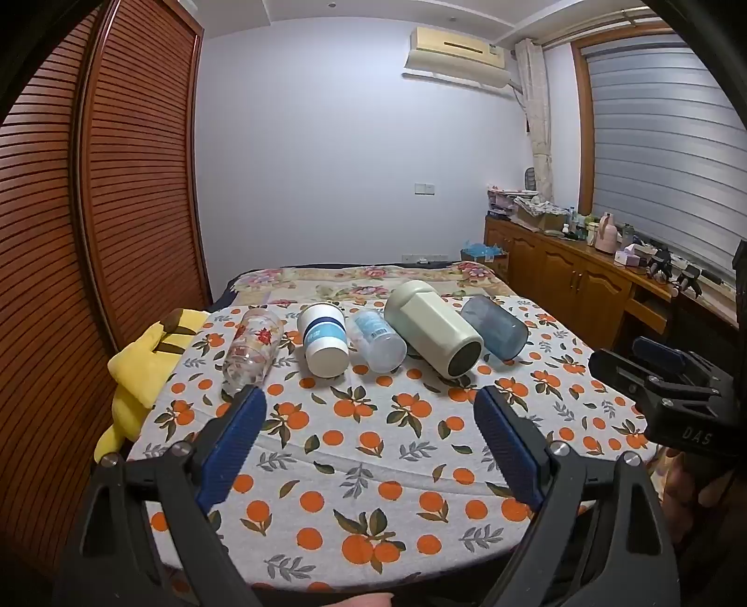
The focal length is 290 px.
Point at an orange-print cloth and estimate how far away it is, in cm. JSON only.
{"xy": [355, 458], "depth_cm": 24.8}
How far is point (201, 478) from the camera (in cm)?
6.0
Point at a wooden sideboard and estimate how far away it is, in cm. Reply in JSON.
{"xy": [584, 276], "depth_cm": 129.9}
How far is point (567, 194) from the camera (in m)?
1.751
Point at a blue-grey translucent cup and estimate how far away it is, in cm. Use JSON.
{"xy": [495, 333], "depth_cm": 38.3}
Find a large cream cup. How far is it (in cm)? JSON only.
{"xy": [437, 334], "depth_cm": 34.2}
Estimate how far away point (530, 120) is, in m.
1.739
